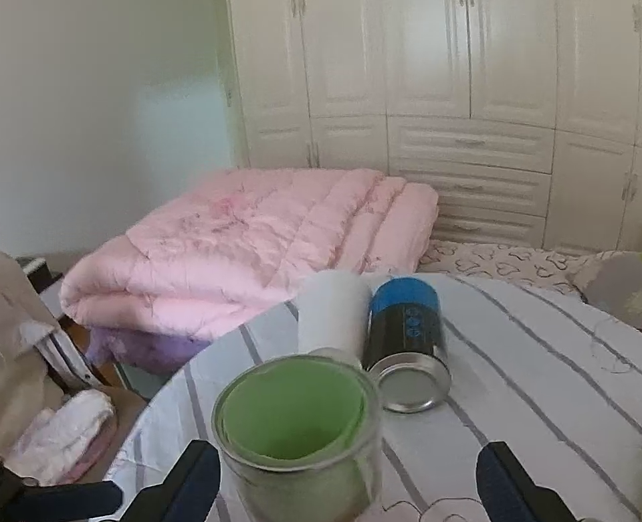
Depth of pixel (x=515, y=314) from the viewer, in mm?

396 mm.

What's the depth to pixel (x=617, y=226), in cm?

160.8 cm.

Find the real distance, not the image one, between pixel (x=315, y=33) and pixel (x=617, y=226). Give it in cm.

169.8 cm.

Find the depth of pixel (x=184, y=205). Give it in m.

1.416 m.

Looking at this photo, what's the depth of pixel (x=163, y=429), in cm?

30.5 cm.

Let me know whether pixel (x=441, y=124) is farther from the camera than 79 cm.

Yep.

